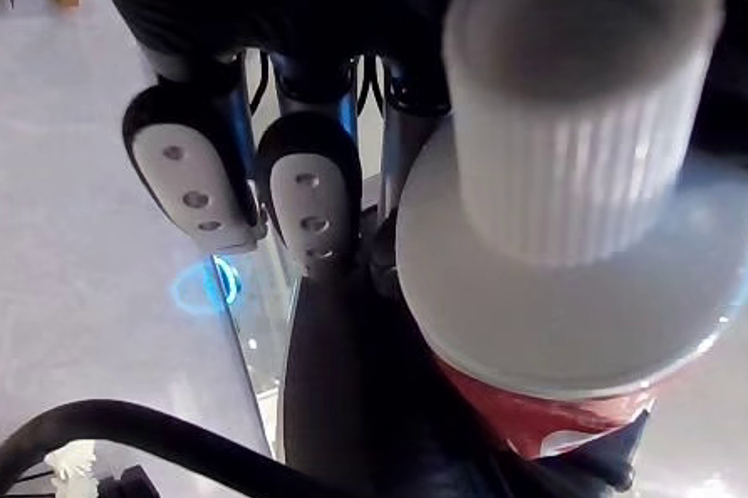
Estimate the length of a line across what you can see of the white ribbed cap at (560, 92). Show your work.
Physical span ≈ 3.0 cm
Edge pixels: (445, 61), (690, 127)
Apparent span = sqrt((690 - 445)^2 + (127 - 61)^2) = 254 px
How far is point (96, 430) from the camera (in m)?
0.10
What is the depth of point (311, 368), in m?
0.13
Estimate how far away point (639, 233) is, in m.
0.08
